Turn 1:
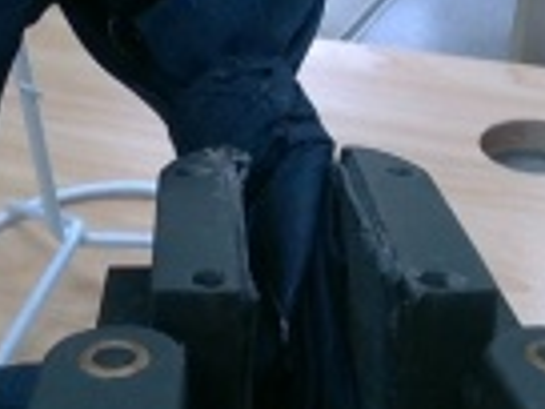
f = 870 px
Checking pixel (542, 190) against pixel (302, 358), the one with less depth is pixel (302, 358).
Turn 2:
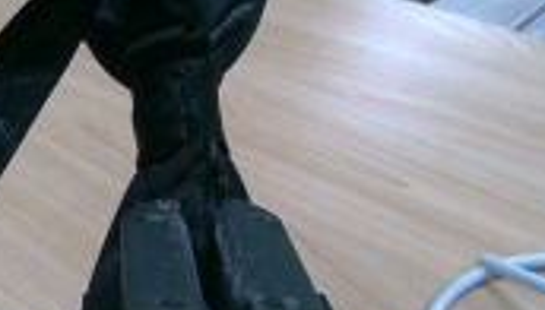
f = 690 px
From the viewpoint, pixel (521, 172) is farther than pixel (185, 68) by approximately 8.6 in.
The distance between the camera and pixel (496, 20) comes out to 80.6 in.
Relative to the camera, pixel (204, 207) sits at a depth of 4.3 in.
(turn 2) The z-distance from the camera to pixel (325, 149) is 13.2 in.
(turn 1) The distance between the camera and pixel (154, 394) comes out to 2.6 in.
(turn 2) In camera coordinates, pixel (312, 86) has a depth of 15.0 in.
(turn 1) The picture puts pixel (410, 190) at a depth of 3.7 in.
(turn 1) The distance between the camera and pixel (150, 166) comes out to 16.2 in.
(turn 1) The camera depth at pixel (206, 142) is 4.5 in.
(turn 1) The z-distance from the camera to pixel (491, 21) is 80.5 in.
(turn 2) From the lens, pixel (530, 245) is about 11.6 in away.
